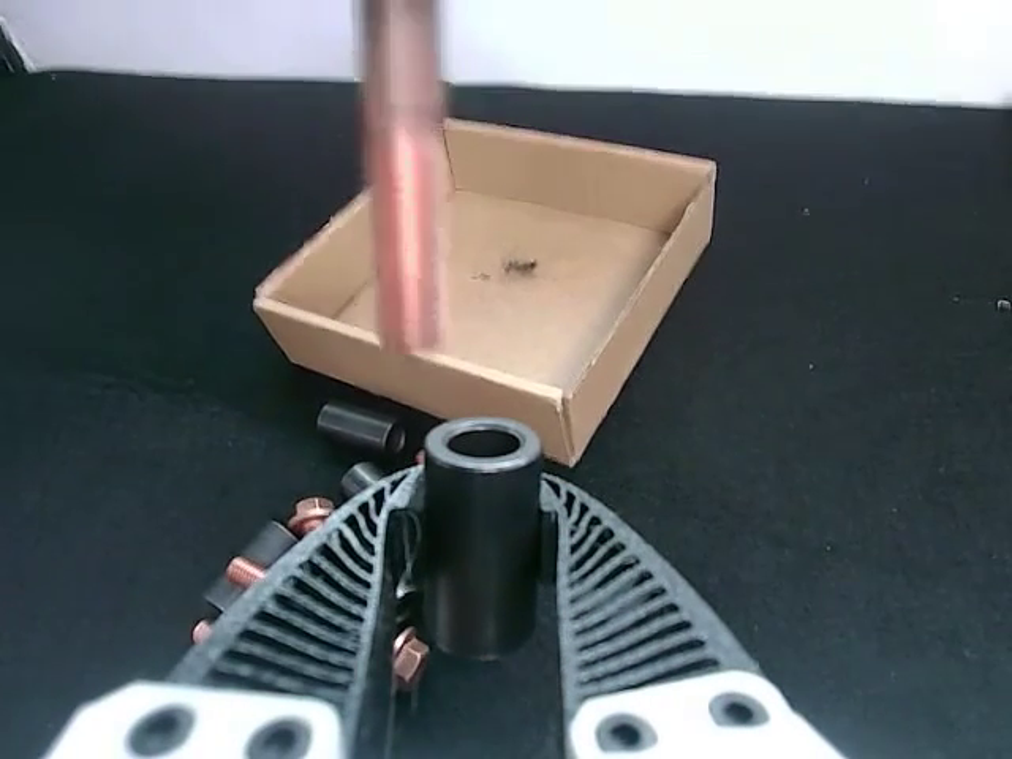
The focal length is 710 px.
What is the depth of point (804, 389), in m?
0.29
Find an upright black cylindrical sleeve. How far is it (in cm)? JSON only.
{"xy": [478, 554], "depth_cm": 11.8}
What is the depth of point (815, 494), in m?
0.26
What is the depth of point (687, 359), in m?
0.31
